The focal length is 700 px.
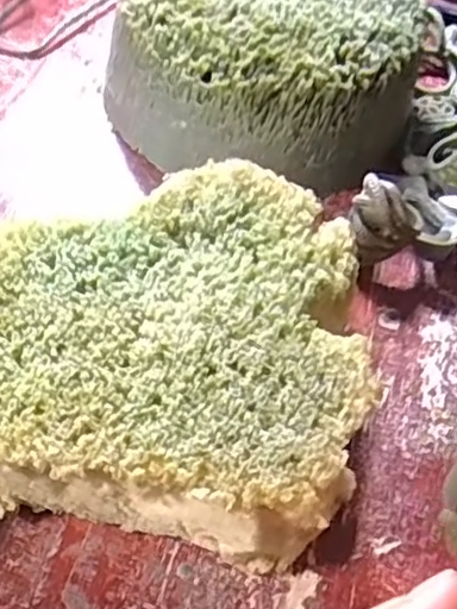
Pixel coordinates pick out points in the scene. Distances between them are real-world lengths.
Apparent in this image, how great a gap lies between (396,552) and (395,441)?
3.3 centimetres

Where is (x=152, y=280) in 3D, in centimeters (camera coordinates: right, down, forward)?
(-1.9, -0.5, 17.4)

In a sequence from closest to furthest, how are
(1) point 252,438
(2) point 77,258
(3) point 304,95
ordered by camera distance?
(1) point 252,438 → (2) point 77,258 → (3) point 304,95

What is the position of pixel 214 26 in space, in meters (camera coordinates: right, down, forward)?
(-0.005, -0.085, 0.234)

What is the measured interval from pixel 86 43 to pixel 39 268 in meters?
0.15

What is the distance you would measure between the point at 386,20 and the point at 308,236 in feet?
0.31

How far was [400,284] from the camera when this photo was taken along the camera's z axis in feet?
0.79

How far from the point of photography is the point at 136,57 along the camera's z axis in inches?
9.62

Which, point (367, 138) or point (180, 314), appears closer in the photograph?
point (180, 314)

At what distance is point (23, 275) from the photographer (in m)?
0.17

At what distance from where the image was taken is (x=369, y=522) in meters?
0.19

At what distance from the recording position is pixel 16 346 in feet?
0.52

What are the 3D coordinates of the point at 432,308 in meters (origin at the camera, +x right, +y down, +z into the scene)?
(0.065, 0.003, 0.235)

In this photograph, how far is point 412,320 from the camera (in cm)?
23.1

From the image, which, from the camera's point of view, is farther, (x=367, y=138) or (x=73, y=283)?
(x=367, y=138)

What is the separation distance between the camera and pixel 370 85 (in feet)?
0.78

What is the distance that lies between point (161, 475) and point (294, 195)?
0.09 metres

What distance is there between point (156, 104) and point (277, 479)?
0.15m

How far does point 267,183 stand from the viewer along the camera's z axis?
19.8cm

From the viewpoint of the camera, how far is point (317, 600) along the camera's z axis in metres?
0.17

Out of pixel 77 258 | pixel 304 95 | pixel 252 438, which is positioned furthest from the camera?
pixel 304 95

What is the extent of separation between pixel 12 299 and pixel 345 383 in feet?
0.27

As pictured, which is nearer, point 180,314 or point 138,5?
point 180,314
